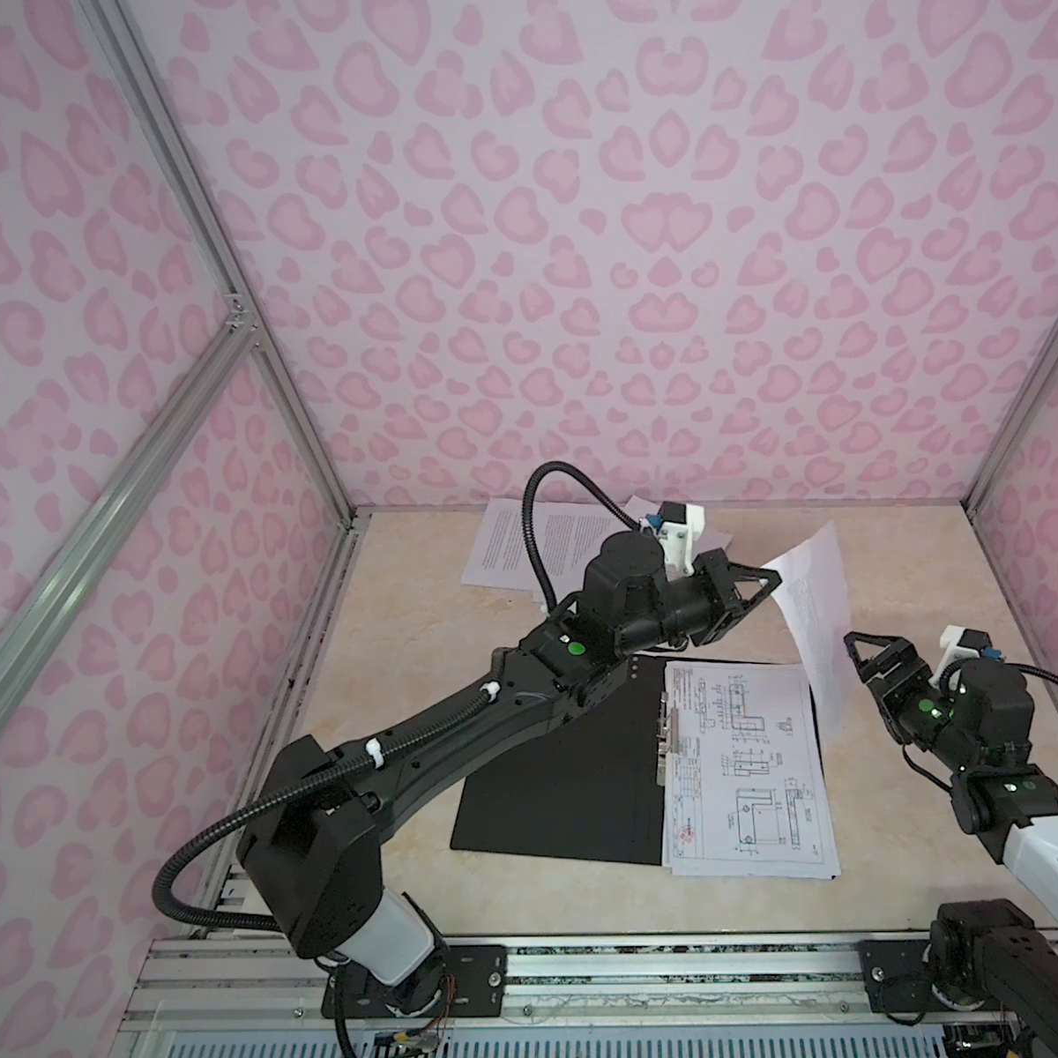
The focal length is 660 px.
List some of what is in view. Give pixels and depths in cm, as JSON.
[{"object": "aluminium frame diagonal bar", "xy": [236, 335], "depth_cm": 90.6}]
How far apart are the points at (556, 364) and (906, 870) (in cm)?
86.9
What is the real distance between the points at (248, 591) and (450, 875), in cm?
51.8
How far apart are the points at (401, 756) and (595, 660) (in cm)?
17.8
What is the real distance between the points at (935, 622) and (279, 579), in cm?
106.4
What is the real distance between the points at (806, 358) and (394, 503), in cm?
79.2
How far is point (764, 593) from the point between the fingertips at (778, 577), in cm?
3.5
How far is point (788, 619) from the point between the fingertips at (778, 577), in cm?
4.6
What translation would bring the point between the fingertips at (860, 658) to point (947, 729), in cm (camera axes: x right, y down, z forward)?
3.7, 5.2, -14.9
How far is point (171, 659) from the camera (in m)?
0.828
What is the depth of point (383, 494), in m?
1.250
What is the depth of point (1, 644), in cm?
58.3
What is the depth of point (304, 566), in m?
1.159
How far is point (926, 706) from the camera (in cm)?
71.2
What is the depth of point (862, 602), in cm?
109.7
